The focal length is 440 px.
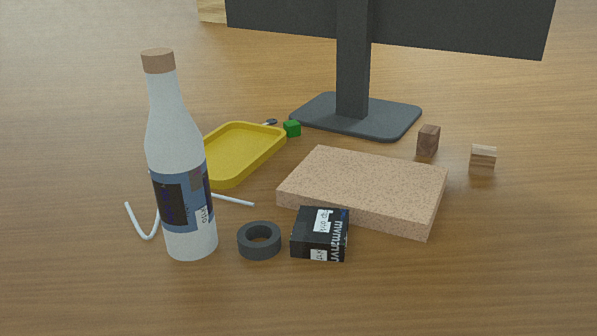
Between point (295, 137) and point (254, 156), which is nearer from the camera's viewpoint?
point (254, 156)

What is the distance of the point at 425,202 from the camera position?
0.55m

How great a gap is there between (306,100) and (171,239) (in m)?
0.52

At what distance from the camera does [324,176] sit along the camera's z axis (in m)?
0.61

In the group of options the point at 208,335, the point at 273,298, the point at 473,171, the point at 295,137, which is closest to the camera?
the point at 208,335

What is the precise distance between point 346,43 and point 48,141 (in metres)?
0.56

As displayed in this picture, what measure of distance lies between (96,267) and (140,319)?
4.18 inches

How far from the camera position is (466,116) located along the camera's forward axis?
83.7 cm

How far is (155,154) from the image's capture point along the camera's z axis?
44.0 cm

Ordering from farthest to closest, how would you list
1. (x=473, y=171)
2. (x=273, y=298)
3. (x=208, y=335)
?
(x=473, y=171) → (x=273, y=298) → (x=208, y=335)

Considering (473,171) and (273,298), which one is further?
(473,171)

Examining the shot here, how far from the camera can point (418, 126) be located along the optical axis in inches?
31.65

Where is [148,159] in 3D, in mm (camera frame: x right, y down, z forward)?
(-152, -9, 450)

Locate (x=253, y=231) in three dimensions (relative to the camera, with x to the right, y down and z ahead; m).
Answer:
(-0.054, 0.076, 0.530)

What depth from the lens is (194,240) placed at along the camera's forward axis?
49.3 cm

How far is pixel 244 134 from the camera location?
2.590 feet

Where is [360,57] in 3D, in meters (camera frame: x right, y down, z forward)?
(0.106, -0.190, 0.757)

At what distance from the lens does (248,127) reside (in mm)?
802

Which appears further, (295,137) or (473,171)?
(295,137)

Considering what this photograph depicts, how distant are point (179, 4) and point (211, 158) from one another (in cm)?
158.4

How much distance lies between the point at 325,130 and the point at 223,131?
18.3 centimetres

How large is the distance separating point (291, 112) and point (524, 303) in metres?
0.56

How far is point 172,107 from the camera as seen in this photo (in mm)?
431
